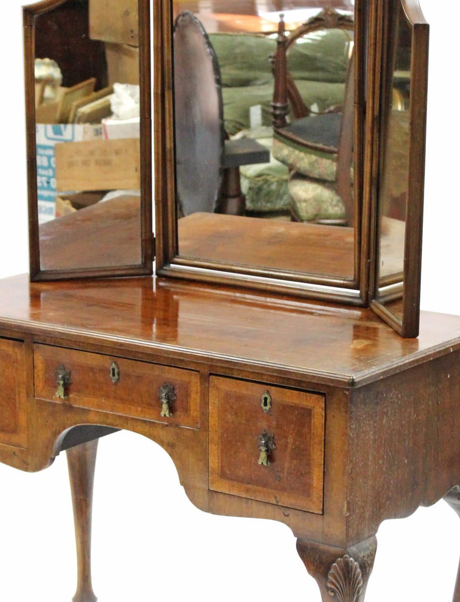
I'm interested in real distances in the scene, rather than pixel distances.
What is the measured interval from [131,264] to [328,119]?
71cm

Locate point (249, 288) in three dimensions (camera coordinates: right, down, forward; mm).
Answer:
(49, -32, 4107)

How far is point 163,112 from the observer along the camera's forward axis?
4247 millimetres

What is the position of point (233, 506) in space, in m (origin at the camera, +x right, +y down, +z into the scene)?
(0.01, 0.46, 3.57)

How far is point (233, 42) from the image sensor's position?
4.08 metres

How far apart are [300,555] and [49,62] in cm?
151

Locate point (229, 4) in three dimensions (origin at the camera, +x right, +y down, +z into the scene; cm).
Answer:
(0, -74, 406)

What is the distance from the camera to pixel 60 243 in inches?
168

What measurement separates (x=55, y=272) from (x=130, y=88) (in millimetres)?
521

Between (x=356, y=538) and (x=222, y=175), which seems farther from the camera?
(x=222, y=175)

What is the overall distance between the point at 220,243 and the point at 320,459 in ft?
3.10

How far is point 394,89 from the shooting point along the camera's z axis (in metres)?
3.76

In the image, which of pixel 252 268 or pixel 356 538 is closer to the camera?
pixel 356 538

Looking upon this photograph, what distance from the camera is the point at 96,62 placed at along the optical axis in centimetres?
423

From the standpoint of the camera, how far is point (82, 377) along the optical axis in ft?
12.4

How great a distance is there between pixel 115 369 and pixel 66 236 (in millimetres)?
676

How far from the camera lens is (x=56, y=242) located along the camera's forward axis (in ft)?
14.0

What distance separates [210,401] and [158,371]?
157 millimetres

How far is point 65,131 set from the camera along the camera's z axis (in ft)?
14.0

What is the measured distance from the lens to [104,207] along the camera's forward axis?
14.1ft

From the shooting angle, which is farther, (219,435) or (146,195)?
(146,195)
